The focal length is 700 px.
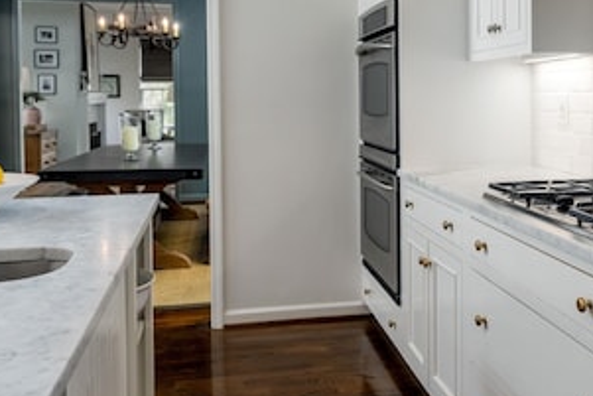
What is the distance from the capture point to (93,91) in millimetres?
9770

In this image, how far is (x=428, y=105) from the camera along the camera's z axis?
302 centimetres

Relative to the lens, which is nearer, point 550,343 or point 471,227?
point 550,343

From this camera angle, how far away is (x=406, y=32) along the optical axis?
2976 mm

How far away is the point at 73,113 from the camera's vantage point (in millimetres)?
9389

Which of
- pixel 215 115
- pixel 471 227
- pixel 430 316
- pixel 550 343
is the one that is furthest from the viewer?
pixel 215 115

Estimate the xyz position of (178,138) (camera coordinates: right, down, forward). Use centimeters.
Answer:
(-119, -63, 737)

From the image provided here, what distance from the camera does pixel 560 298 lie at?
5.03 ft

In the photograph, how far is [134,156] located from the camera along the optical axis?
16.3ft

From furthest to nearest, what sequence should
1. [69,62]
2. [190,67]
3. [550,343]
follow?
[69,62] → [190,67] → [550,343]

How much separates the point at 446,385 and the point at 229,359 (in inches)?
48.8

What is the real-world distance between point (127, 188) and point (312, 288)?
225 cm

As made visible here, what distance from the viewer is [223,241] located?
12.5ft

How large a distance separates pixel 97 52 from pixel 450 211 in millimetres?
8576

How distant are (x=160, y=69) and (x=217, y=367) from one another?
7.48 m

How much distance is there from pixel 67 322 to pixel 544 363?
111cm

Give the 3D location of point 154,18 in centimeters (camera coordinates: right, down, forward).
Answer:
(-143, -183, 718)

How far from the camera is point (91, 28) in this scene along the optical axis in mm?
9597

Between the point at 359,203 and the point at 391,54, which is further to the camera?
the point at 359,203

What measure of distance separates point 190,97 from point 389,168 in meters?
4.77

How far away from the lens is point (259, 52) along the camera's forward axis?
12.2 feet

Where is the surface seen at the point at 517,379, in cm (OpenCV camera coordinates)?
(57, 46, 180)

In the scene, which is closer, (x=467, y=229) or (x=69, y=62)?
(x=467, y=229)
